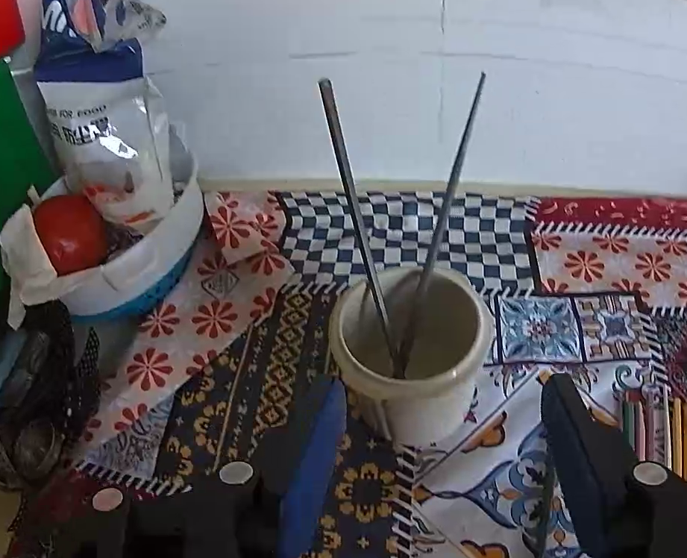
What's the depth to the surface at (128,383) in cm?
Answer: 33.6 cm.
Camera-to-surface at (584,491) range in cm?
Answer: 7.6 cm.
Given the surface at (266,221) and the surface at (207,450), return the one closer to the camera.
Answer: The surface at (207,450).
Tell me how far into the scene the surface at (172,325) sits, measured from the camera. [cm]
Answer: 39.0 cm.
